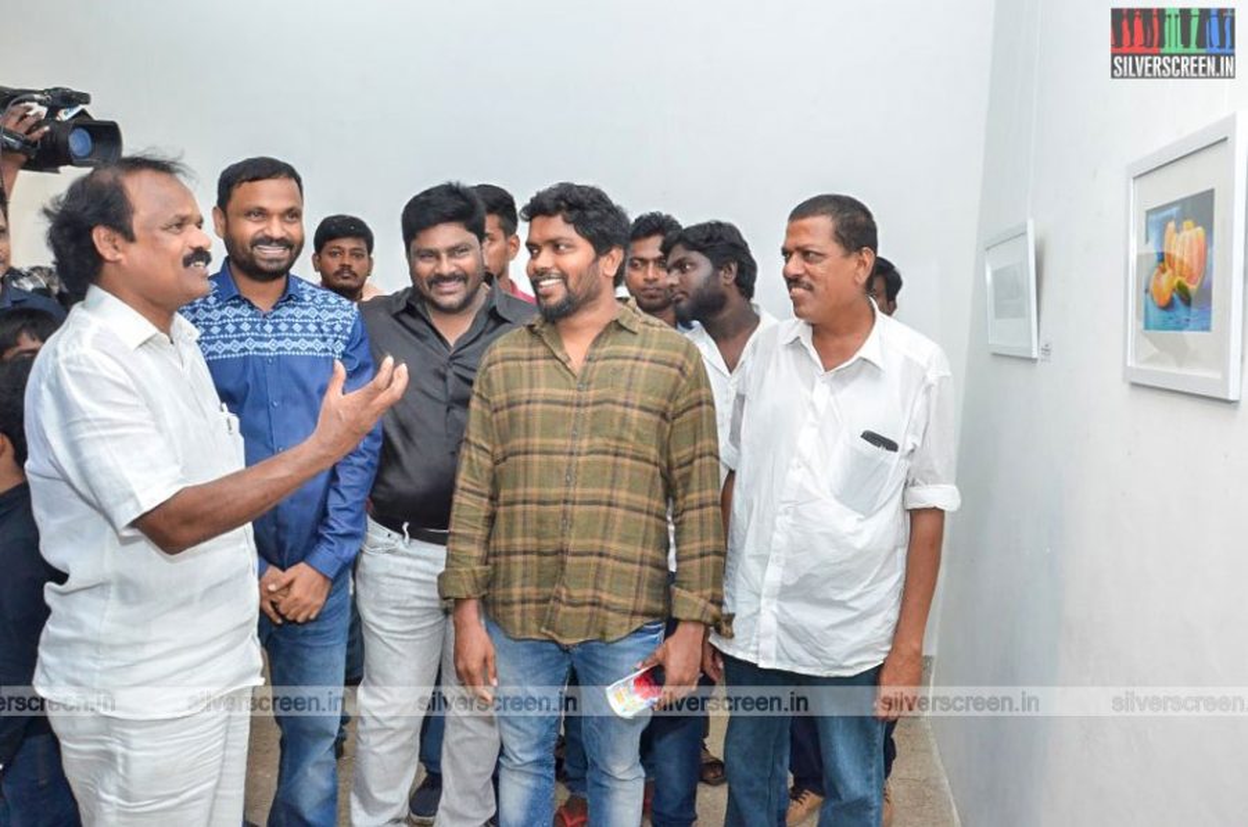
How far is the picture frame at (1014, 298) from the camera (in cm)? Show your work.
Opposite edges: (1012, 228), (1016, 358)
True span ≈ 34.3 cm
Span in the image = √((1016 - 1012)² + (358 - 228)²) = 130 px
Focal length ≈ 940 px
Distance = focal length · true span / span in the image = 940 · 34.3 / 130 = 248.0 cm
